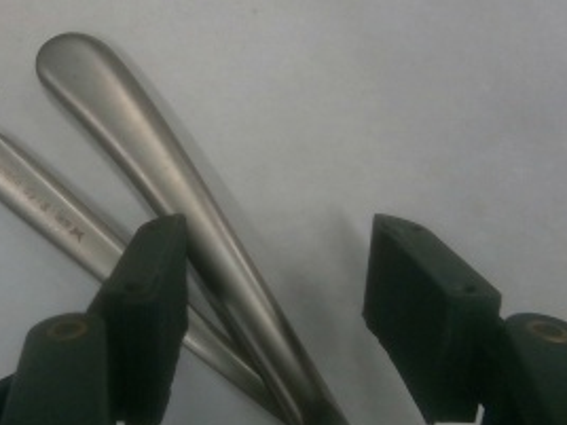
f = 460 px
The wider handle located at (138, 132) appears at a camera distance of 10.8 centimetres.
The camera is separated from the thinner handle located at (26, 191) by 10.9 centimetres.
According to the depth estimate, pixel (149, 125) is 10.9 centimetres from the camera.
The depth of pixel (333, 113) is 12.0 centimetres.
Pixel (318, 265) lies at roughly 11.9 centimetres from the camera.
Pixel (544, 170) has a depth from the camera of 12.5 centimetres.
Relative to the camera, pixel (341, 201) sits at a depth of 12.0 centimetres.
